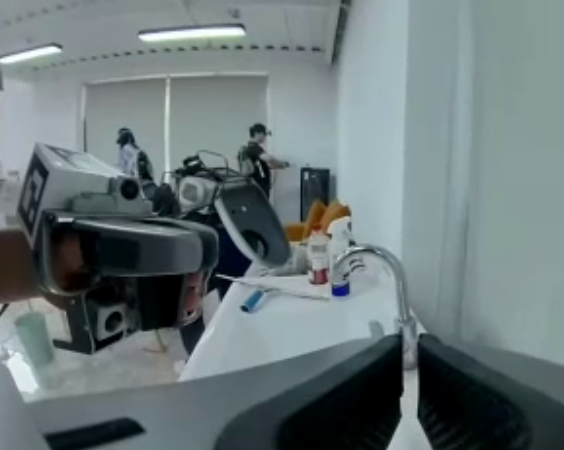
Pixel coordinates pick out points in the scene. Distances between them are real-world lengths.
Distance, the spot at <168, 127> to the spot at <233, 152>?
Approximately 1096 mm.
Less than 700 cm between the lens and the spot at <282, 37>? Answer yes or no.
Yes.
